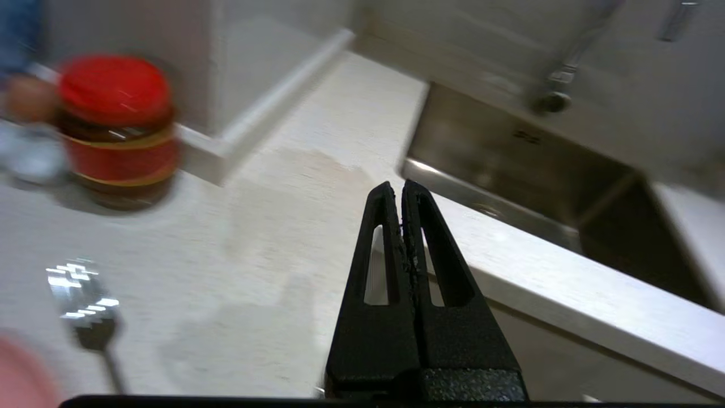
Question: What distance separates pixel column 108, row 306 from pixel column 348, row 243?
Options: 12.5 centimetres | 22.0 centimetres
Answer: 22.0 centimetres

Question: Which one is less deep in the scene, pixel column 108, row 306 or pixel column 348, row 243?
Options: pixel column 108, row 306 | pixel column 348, row 243
Answer: pixel column 108, row 306

